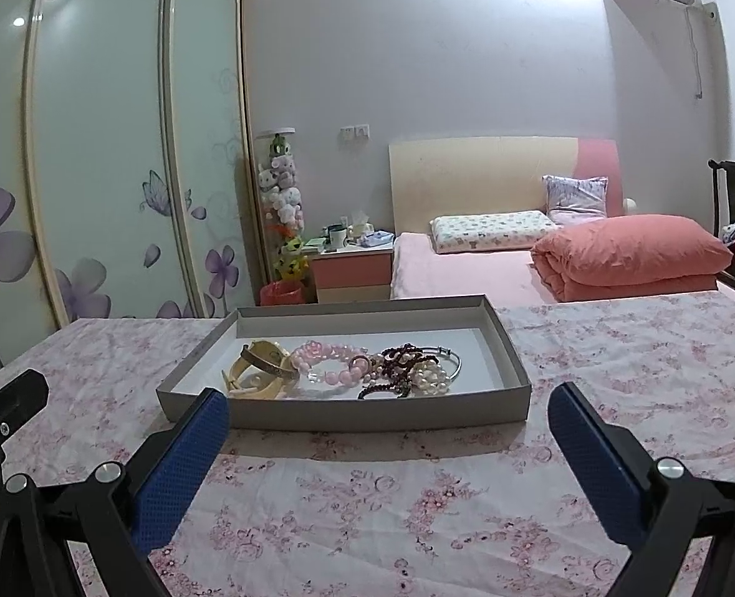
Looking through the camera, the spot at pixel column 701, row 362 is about 28.1 cm away.
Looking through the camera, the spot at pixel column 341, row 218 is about 231.3 cm away.
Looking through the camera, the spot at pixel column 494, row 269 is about 154.8 cm away.
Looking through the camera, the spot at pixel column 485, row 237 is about 177.8 cm away.
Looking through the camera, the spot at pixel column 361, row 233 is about 218.2 cm away.
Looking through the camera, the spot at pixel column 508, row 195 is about 208.0 cm away.
